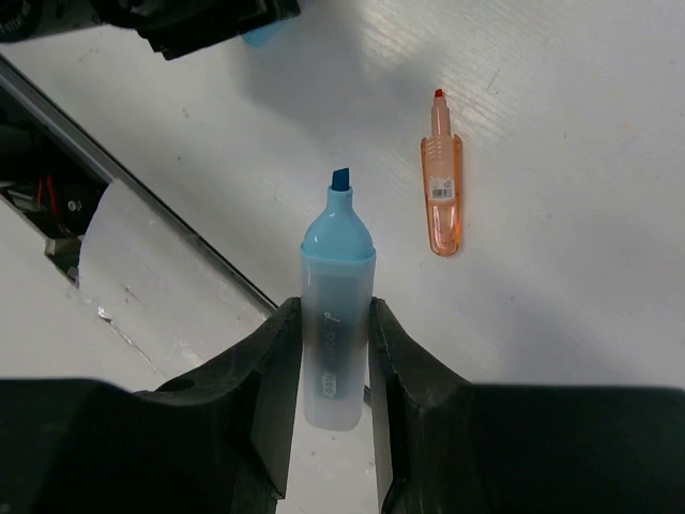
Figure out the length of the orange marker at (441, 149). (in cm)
11.3 centimeters

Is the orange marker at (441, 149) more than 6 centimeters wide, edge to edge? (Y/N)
N

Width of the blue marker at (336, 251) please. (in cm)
2.3 centimeters

